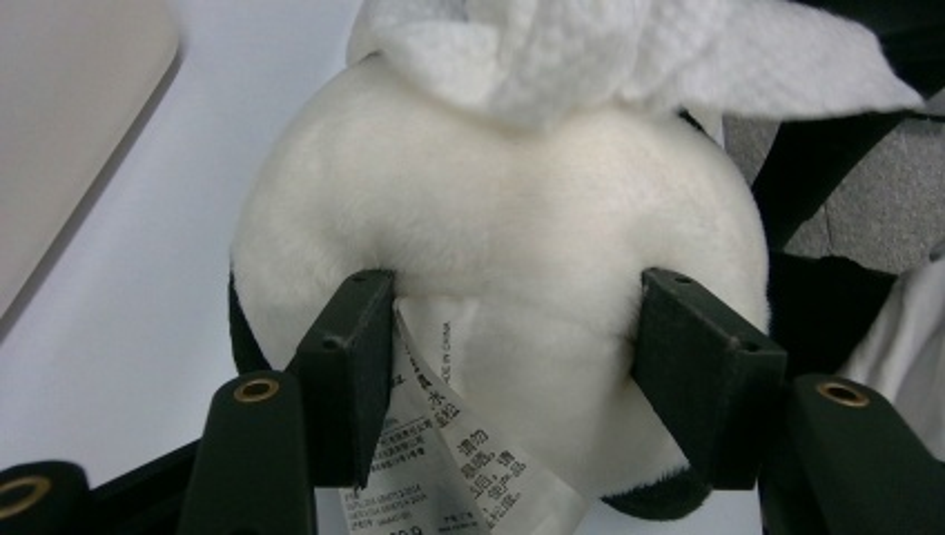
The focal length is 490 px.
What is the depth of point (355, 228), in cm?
10.7
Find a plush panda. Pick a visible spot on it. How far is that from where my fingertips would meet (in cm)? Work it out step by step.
Where the fingertips would meet: at (513, 299), depth ~ 11.4 cm
Plush panda: at (478, 172), depth ~ 11.4 cm
Forward = object depth - fingertip depth = 11.4 - 11.4 = 0.0 cm
Right of the fingertips ~ -0.8 cm
Down from the fingertips ~ -3.0 cm
Straight-line distance = sqrt(forward**2 + right**2 + down**2) = sqrt(0.0**2 + (-0.8)**2 + (-3.0)**2) = 3.1 cm
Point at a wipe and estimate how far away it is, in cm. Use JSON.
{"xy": [522, 61], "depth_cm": 10.5}
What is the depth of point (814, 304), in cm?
31.8
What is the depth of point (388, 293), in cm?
9.3
